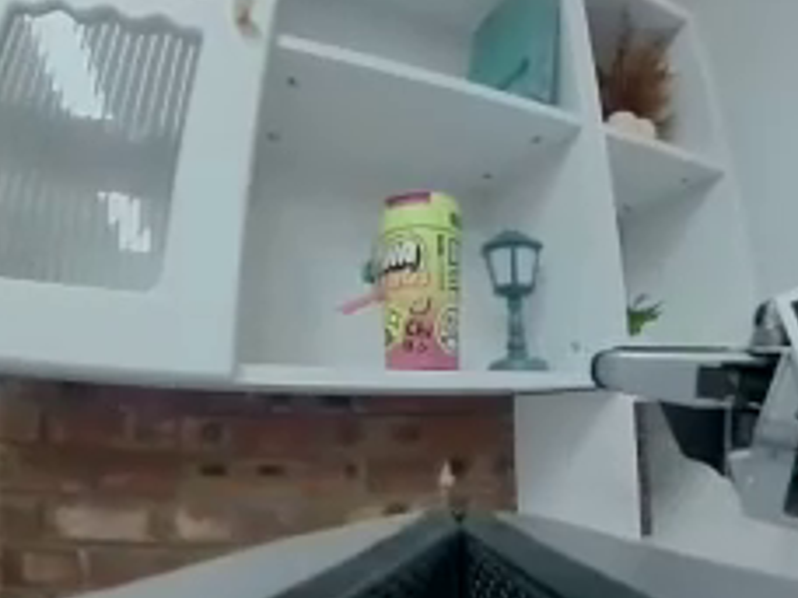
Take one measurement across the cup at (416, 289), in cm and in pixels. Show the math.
True size ≈ 16.7 cm
Edge pixels: (416, 194), (416, 368)
Size in pixels = 368 − 194 = 174 px
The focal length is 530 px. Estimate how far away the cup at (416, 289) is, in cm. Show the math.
Depth = focal length × true size / size in pixels = 530 × 16.7 / 174 = 50.9 cm
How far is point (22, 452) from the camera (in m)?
0.521
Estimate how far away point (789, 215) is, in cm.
86.7
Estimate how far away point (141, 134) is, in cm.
39.0
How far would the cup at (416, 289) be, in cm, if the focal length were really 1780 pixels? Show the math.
Depth = focal length × true size / size in pixels = 1780 × 16.7 / 174 = 170.8 cm
